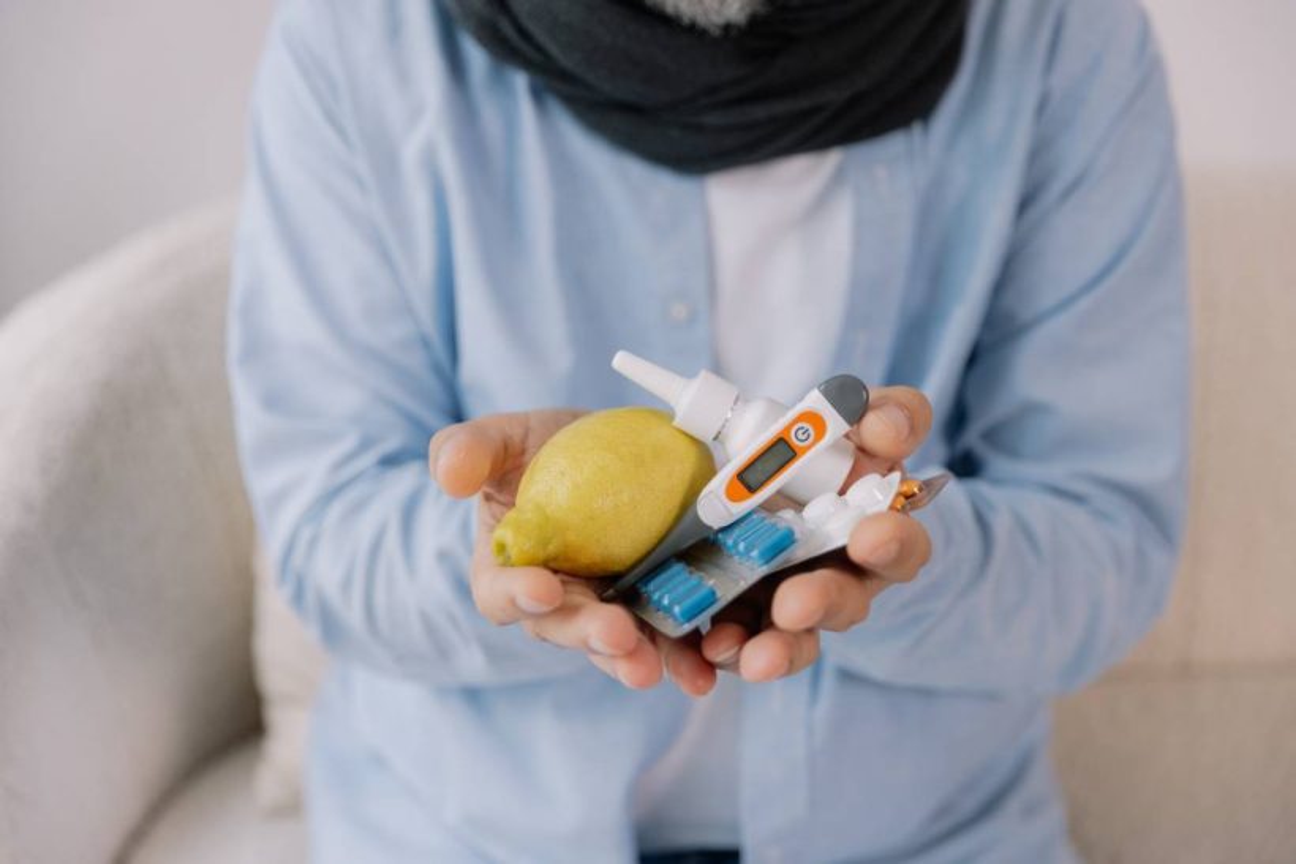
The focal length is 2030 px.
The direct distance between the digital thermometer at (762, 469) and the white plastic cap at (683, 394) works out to 62 mm.
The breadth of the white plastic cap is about 24 mm.
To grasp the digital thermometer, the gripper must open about 19 mm.
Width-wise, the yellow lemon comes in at 58 mm.
